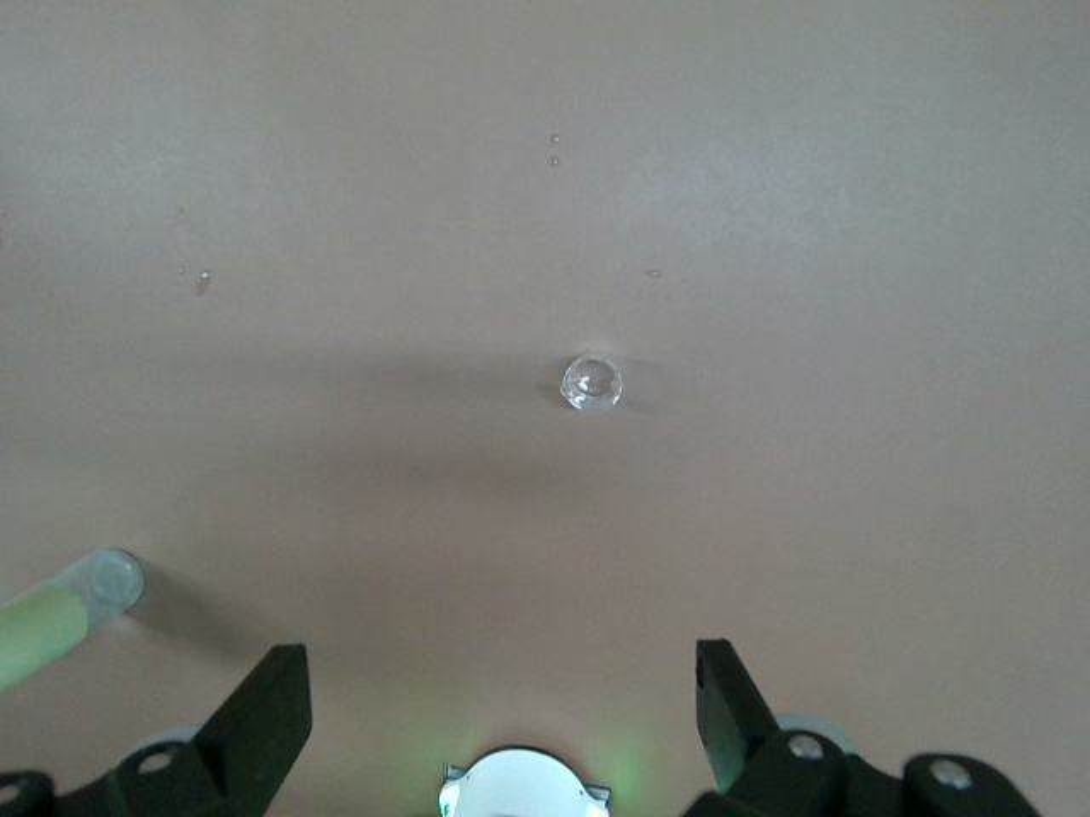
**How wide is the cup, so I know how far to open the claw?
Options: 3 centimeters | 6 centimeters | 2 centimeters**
6 centimeters

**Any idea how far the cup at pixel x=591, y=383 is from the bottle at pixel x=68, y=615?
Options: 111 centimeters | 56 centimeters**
56 centimeters

